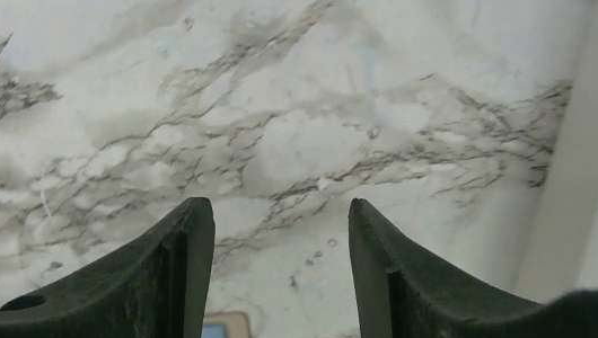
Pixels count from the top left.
distance camera the surface at x=204, y=23
In centimetres, please. Leave out the unit.
30.8
camera to the surface at x=71, y=100 longer than camera to the surface at x=555, y=26?
yes
Tell me the distance from the viewpoint to the surface at x=219, y=26. In centimetres, please. Leave out the unit.
30.6
what depth is the surface at x=445, y=194 at
In centimetres, please. Leave out the unit.
29.0
